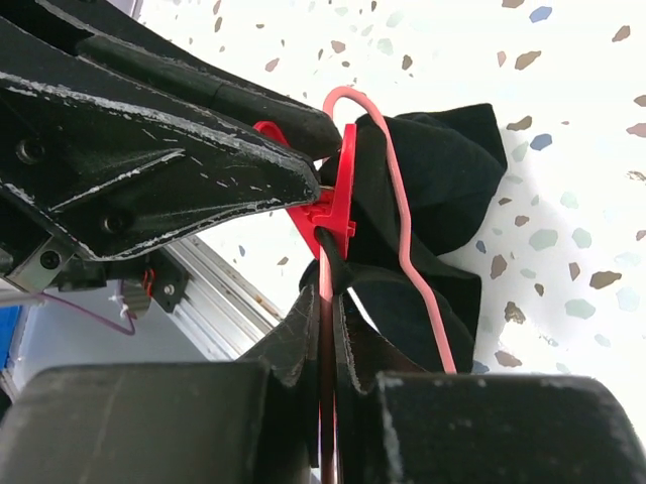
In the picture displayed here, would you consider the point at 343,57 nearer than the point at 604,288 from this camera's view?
No

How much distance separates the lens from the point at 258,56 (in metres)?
0.468

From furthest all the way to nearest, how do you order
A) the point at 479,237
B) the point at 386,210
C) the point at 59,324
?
1. the point at 59,324
2. the point at 479,237
3. the point at 386,210

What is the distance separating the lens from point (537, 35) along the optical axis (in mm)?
311

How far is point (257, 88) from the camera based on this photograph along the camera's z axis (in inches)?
4.46

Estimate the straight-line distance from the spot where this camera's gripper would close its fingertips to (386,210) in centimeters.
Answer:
4.1

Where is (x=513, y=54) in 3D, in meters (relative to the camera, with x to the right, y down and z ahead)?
(0.149, -0.158, 0.321)

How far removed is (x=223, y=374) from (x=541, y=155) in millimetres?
339

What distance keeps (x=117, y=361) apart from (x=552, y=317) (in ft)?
2.080

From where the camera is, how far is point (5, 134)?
103 millimetres

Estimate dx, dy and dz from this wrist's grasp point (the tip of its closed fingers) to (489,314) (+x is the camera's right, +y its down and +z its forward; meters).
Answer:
(0.135, 0.038, 0.186)

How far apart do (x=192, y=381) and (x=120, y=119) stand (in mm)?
84

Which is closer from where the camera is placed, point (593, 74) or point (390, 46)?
point (593, 74)

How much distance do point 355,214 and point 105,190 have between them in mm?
83

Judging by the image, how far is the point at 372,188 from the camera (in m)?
0.151

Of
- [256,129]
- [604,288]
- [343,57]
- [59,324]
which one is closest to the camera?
[256,129]

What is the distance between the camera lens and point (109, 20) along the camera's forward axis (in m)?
0.107

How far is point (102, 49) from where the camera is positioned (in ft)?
0.342

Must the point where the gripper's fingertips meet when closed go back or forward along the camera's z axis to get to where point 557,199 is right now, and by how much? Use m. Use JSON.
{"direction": "forward", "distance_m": 0.157}

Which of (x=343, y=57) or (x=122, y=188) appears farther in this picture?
(x=343, y=57)

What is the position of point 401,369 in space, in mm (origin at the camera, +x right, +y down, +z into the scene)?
(6, 10, 34)

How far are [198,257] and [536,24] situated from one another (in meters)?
0.450

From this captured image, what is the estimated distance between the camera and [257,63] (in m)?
0.469

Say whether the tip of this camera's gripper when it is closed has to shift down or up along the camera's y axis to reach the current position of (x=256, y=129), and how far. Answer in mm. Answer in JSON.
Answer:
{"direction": "up", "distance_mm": 50}

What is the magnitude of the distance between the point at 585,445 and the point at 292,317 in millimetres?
85

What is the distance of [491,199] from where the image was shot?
324 mm

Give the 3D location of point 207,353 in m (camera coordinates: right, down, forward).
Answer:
(-0.163, 0.139, 0.522)
